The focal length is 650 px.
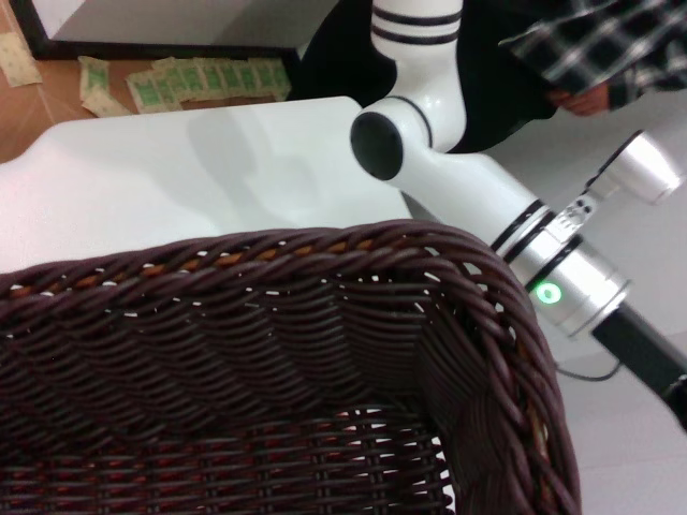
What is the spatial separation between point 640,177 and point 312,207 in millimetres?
434

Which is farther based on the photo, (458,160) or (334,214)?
(334,214)

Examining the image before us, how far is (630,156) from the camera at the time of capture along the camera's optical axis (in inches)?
18.44

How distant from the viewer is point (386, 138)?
498mm

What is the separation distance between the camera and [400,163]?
19.78 inches

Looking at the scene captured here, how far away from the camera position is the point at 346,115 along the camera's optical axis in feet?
3.065

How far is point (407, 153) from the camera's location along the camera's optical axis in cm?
49.8

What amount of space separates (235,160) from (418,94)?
30.7 cm

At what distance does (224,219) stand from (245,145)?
0.355 feet

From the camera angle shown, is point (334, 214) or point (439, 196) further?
point (334, 214)

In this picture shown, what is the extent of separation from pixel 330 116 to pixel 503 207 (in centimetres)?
47.4

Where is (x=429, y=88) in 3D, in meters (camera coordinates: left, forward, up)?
(-0.062, 0.507, 0.133)

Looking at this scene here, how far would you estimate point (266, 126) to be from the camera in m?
0.807

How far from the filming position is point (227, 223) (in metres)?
0.712

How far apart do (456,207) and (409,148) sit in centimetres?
5.8

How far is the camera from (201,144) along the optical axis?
718 mm

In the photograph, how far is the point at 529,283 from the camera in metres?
0.485

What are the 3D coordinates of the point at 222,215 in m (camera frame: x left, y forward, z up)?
(0.140, 0.709, 0.048)

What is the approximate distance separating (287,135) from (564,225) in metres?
0.443

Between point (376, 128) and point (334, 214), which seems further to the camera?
point (334, 214)

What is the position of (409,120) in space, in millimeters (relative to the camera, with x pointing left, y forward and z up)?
(-45, 496, 106)
